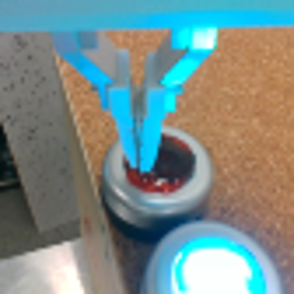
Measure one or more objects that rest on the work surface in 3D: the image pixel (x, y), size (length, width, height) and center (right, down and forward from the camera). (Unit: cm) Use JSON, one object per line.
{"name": "silver metal jar", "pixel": [138, 208], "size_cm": [6.6, 5.6, 4.0], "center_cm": [0.7, 2.6, 22.8]}

